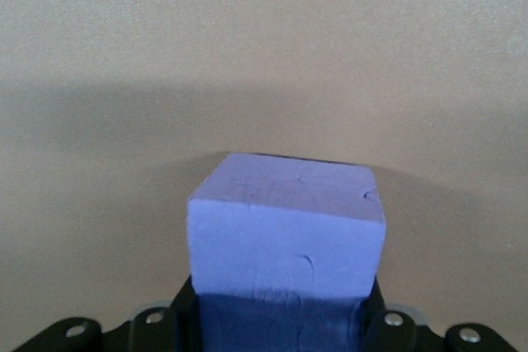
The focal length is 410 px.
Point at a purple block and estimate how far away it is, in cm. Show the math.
Position in the image: (287, 232)
Edge pixels: (191, 258), (373, 278)
Size in pixels = √((373 - 191)² + (278 - 258)²) = 183 px
True size ≈ 5.6 cm
Distance = focal length × true size / size in pixels = 410 × 5.6 / 183 = 12.5 cm
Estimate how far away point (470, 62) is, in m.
0.169
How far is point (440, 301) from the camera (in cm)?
19.3
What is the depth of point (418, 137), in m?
0.177
